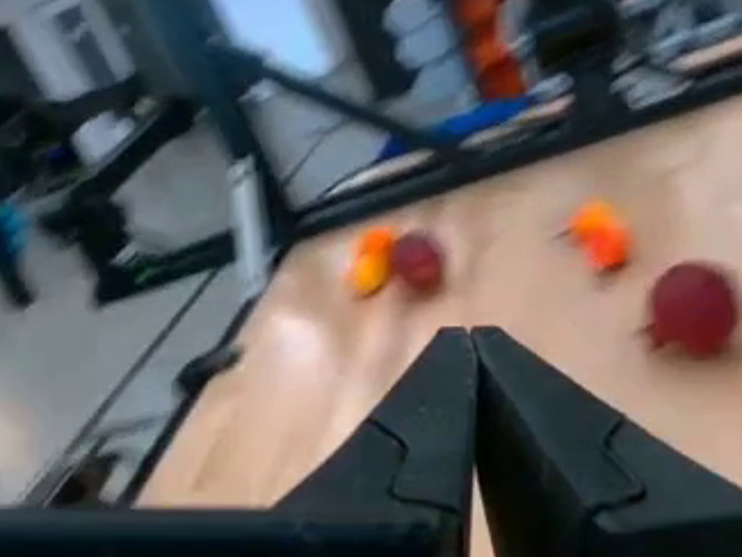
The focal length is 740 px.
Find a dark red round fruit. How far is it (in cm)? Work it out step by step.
Pixel: (692, 295)
Endpoints: (687, 353), (700, 263)
Apparent size = √((700 − 687)² + (353 − 263)²) = 91 px
True size ≈ 4.8 cm
Distance = focal length × true size ÷ apparent size = 740 × 4.8 ÷ 91 = 39.0 cm
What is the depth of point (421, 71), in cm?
294.5
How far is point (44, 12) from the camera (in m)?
4.818
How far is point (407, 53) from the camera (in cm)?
292.0
